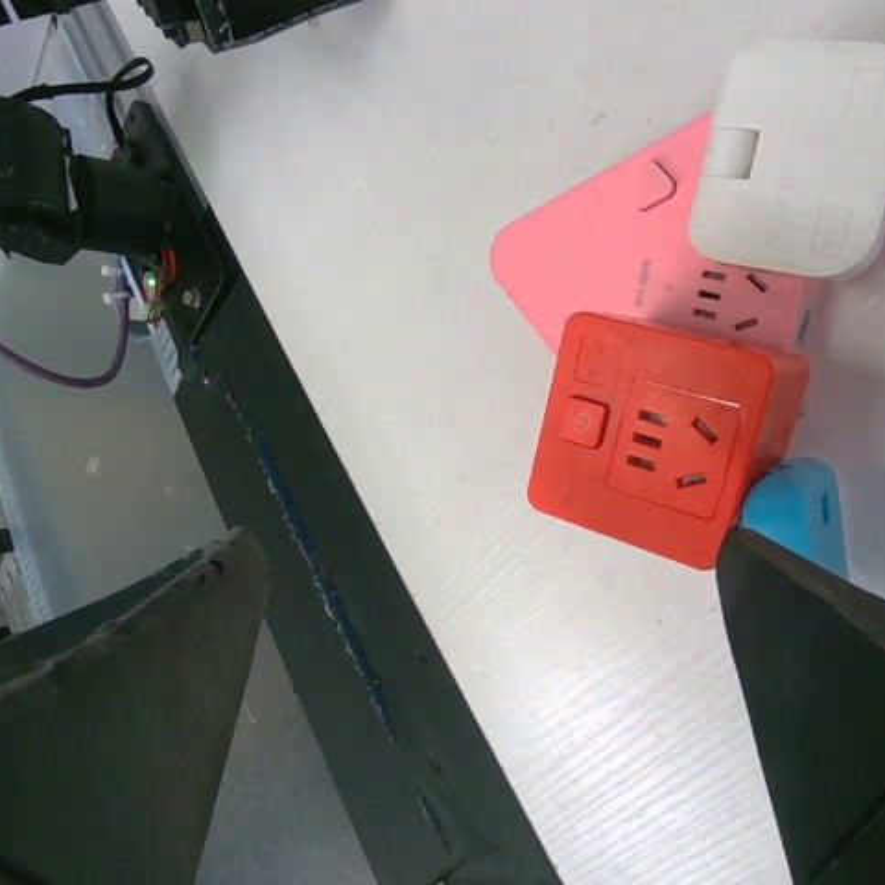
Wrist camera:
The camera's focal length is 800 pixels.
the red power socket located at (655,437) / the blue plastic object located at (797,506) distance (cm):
4
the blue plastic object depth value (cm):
20
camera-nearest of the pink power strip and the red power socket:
red power socket
